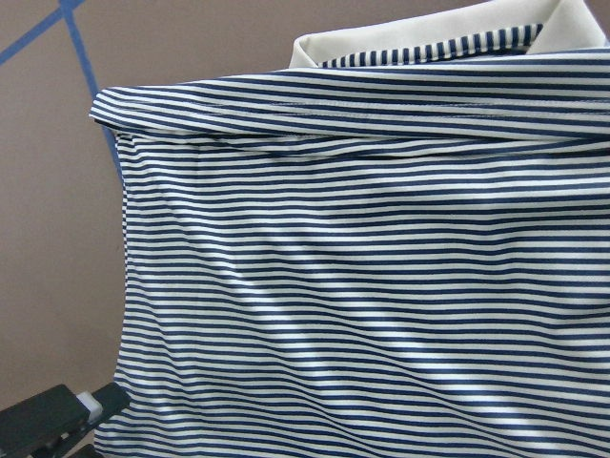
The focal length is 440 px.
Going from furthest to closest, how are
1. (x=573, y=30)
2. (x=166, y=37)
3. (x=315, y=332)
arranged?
(x=166, y=37)
(x=315, y=332)
(x=573, y=30)

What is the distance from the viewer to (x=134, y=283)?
0.336 meters

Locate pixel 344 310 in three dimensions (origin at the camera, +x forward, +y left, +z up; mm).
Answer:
(285, -25, -54)

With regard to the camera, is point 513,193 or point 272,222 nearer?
point 513,193

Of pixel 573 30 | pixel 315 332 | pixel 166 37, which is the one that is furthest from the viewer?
pixel 166 37

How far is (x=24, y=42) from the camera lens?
14.74 inches

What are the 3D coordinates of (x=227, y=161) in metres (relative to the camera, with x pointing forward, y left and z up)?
(0.315, 0.056, 0.047)

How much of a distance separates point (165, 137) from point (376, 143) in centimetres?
15.4

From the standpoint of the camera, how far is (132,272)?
0.337 m

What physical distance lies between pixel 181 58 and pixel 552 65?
24.5 cm

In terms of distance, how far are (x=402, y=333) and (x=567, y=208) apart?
11.8 centimetres

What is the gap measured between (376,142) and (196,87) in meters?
0.132

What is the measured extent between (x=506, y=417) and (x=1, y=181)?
435 mm

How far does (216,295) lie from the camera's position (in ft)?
1.023

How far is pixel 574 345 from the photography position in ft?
0.805

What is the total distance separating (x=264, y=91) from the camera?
28.9 cm

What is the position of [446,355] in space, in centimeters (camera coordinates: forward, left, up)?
(26.7, -8.5, -7.7)

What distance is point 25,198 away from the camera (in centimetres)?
38.1

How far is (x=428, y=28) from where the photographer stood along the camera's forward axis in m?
0.266

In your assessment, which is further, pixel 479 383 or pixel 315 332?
pixel 315 332

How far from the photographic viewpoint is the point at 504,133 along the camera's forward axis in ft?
0.823

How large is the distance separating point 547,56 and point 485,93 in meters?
0.036

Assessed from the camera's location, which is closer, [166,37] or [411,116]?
[411,116]
